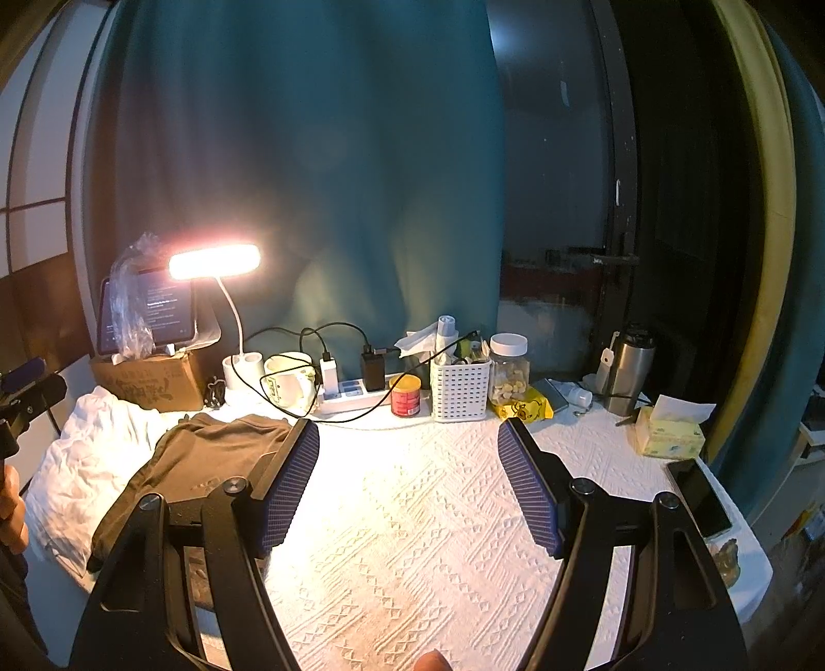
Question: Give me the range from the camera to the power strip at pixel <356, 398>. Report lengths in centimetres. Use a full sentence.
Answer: Looking through the camera, the power strip at pixel <356, 398> is about 57.9 centimetres away.

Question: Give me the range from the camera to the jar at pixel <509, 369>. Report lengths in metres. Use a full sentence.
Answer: Looking through the camera, the jar at pixel <509, 369> is about 0.512 metres away.

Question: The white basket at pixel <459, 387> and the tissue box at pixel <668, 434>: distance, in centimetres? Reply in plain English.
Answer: Straight-line distance, the white basket at pixel <459, 387> to the tissue box at pixel <668, 434>: 37.3 centimetres.

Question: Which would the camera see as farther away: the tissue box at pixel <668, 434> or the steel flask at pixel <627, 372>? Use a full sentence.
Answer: Comparing how far the tissue box at pixel <668, 434> and the steel flask at pixel <627, 372> are from the camera, the farther is the steel flask.

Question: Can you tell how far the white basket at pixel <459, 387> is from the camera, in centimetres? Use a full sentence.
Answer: The white basket at pixel <459, 387> has a depth from the camera of 52.0 centimetres.

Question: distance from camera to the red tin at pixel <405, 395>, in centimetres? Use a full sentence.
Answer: Looking through the camera, the red tin at pixel <405, 395> is about 54.7 centimetres away.

